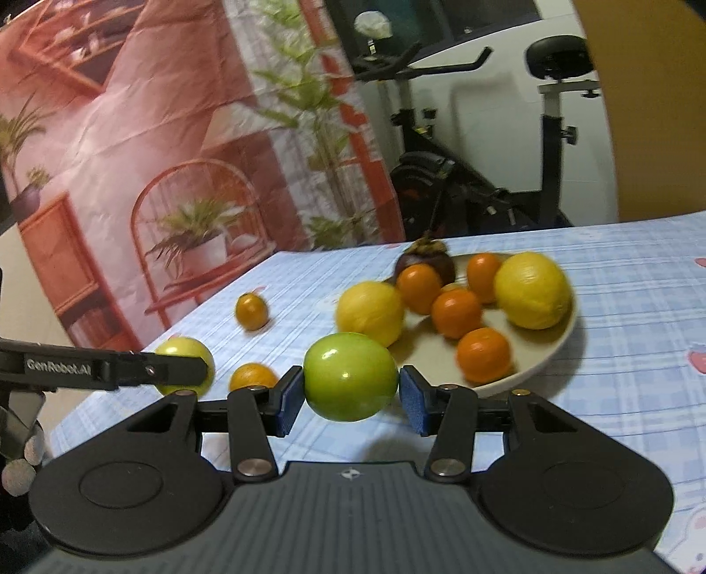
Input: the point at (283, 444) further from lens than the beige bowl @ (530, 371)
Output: yes
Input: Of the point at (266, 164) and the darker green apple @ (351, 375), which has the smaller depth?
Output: the darker green apple @ (351, 375)
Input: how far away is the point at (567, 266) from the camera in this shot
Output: approximately 28.5 centimetres
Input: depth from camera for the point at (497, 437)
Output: approximately 15.7 centimetres
